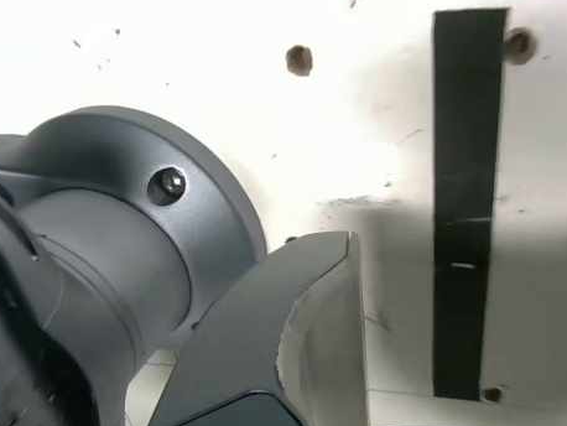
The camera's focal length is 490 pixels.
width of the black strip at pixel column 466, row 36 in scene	19 mm
